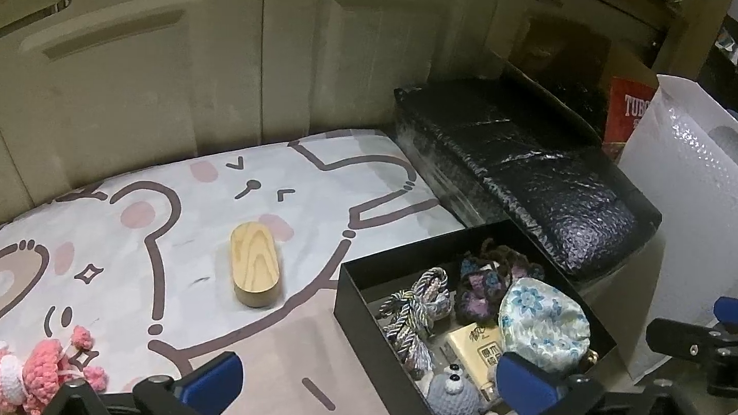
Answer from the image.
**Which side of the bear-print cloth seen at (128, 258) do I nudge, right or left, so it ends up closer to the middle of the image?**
left

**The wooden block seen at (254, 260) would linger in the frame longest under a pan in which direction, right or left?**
left

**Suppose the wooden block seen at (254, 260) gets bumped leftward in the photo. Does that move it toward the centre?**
no

